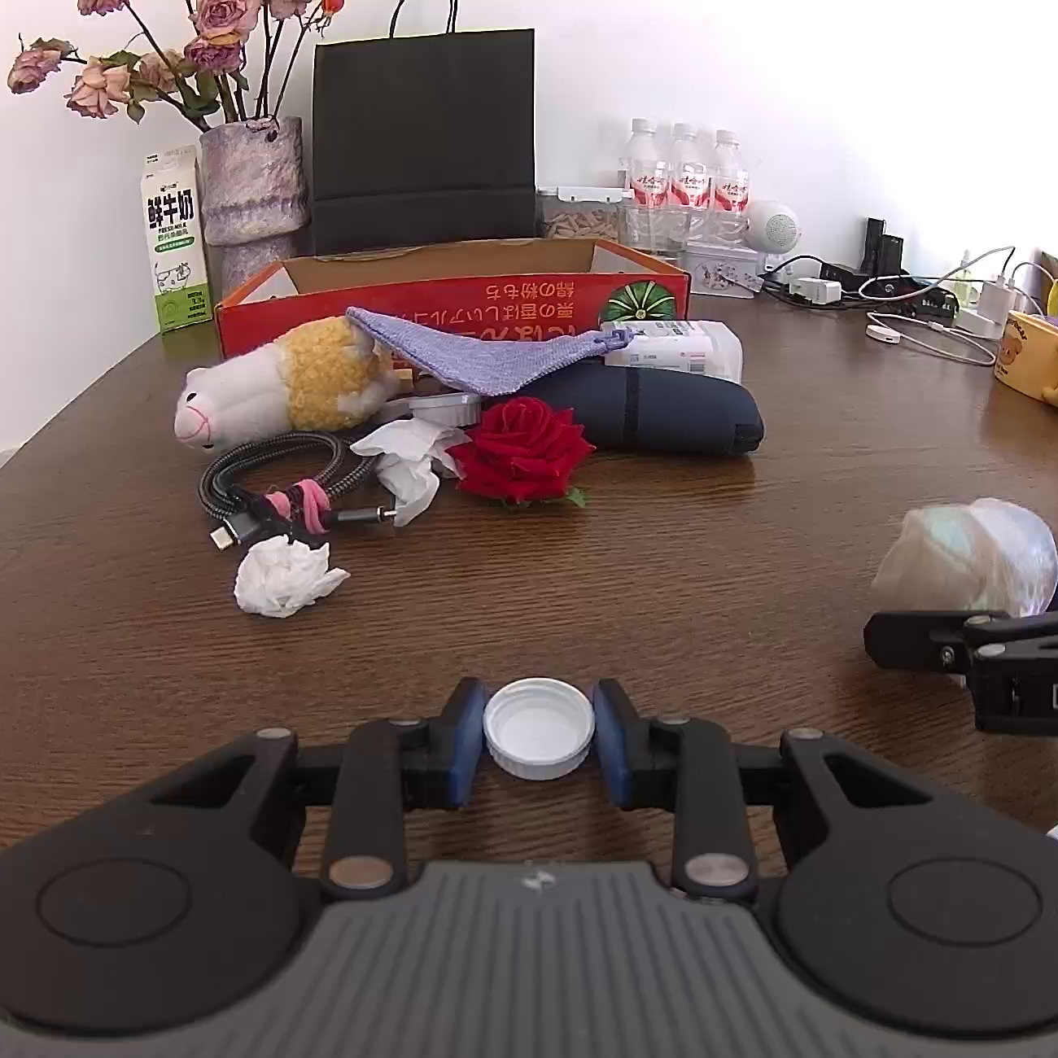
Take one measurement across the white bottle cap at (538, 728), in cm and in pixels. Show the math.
Real span ~ 2.6 cm
Edge pixels: (538, 678), (538, 780)
Span in the image = 780 - 678 = 102 px
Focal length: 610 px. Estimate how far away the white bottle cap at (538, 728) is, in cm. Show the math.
Depth = focal length * real span / span in the image = 610 * 2.6 / 102 = 15.5 cm
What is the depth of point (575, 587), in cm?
22.1
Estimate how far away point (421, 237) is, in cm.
62.3
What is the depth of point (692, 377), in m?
0.319
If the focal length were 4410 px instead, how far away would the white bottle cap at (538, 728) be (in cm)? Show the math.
Depth = focal length * real span / span in the image = 4410 * 2.6 / 102 = 112.4 cm
